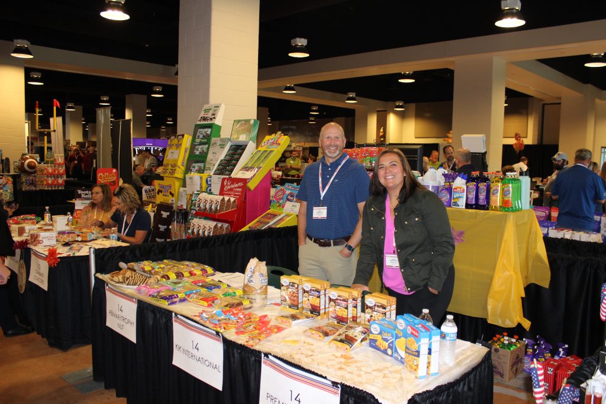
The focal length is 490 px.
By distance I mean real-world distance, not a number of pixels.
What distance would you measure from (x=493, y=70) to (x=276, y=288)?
715cm

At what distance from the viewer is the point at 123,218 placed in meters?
4.78

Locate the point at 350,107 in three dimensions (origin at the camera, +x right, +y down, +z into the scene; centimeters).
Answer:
(183, -362, 1867)

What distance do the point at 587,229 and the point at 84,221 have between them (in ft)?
18.0

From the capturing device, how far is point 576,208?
17.3 feet

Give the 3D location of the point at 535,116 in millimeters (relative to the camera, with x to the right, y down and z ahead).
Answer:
(7802, -2855, 16281)

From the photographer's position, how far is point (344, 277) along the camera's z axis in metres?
3.47

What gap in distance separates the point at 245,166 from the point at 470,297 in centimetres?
233

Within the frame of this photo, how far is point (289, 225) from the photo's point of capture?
4625mm

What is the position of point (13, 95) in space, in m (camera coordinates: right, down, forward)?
(-5.89, -2.16, 9.88)

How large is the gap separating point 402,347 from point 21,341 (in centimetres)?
374

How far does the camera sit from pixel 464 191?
3.78 meters

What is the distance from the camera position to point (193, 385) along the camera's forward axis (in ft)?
7.67

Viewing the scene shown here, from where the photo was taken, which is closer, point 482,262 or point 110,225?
point 482,262

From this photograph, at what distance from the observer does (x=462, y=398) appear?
173 cm

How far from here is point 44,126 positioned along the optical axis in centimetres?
3288

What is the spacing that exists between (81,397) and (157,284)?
1134 mm

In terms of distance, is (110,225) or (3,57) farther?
(3,57)

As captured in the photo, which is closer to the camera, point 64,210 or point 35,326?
point 35,326

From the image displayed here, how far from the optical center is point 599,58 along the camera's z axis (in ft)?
31.7

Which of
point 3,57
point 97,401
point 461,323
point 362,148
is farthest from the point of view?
point 3,57

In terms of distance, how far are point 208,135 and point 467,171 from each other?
277 centimetres

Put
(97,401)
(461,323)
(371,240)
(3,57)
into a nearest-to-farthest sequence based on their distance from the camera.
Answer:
1. (371,240)
2. (97,401)
3. (461,323)
4. (3,57)
